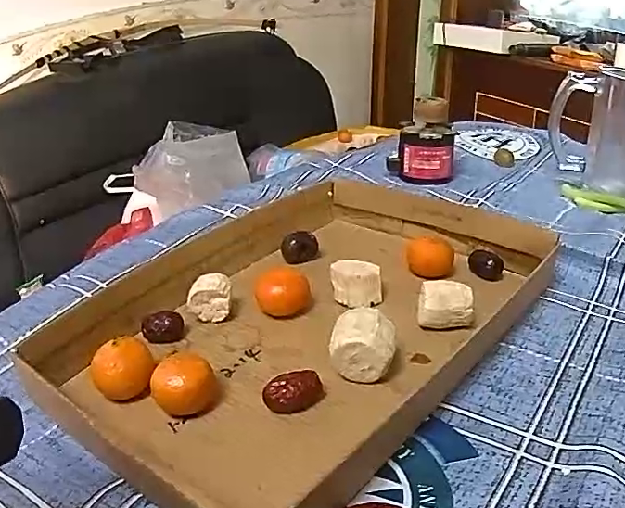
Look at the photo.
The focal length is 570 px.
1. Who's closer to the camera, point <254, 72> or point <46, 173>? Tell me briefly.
Depth-wise, of point <254, 72> and point <46, 173>, the nearer is point <46, 173>.
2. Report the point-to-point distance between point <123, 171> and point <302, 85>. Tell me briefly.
Point <302, 85> lies at a distance from point <123, 171> of about 0.536m.
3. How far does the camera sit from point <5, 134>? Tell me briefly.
Looking through the camera, point <5, 134> is about 1.060m away.
